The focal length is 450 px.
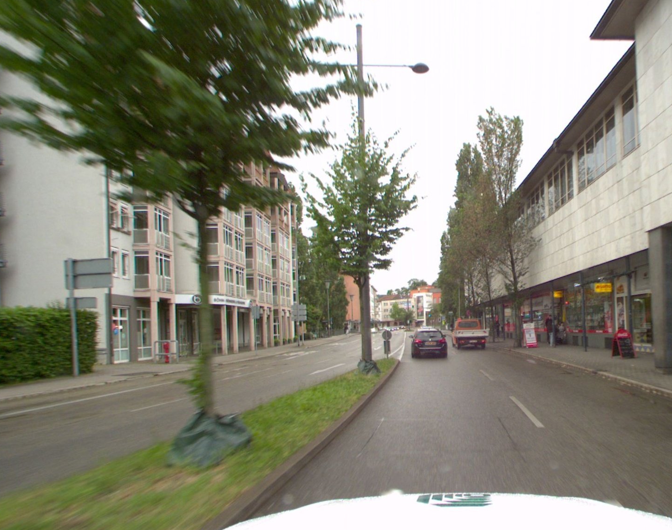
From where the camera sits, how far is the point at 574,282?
2366 cm

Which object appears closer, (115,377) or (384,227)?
(384,227)

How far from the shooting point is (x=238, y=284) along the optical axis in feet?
128

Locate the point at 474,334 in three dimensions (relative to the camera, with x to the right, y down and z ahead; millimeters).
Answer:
(8665, 4204, 26710)

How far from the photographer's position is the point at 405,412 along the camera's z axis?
7664mm

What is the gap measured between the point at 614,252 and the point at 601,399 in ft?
33.4

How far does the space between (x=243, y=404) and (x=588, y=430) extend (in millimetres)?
6938

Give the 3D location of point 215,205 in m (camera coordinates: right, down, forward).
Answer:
(-1.28, -0.64, 5.79)

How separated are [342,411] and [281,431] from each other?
1.58m

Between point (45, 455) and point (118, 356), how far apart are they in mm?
24729

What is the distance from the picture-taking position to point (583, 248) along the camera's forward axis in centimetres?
1855

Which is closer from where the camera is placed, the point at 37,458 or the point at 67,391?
the point at 37,458

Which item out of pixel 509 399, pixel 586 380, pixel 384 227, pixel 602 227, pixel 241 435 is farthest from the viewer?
pixel 602 227

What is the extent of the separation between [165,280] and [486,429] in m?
29.8

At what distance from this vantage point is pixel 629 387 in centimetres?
919

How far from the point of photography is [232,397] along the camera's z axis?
11.4 meters

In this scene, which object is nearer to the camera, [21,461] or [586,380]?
[21,461]

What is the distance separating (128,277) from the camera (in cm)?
3113

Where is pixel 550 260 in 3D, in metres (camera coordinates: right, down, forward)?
(11.87, -0.37, 23.26)

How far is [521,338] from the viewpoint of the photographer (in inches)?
1008

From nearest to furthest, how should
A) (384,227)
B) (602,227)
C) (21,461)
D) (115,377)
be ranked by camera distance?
(21,461)
(384,227)
(602,227)
(115,377)

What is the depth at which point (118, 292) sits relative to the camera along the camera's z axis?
98.6 feet

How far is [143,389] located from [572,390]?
12889 mm
